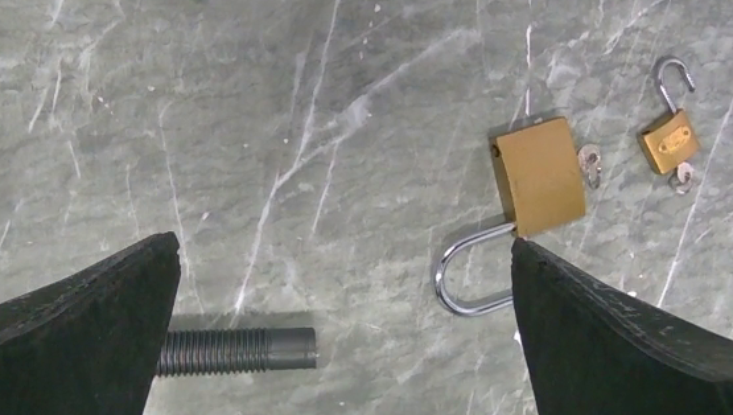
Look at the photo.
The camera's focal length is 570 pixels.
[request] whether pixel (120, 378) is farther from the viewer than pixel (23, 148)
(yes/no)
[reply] No.
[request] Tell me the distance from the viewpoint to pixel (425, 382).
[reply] Approx. 371 mm.
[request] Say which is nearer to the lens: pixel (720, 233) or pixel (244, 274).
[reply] Pixel (244, 274).
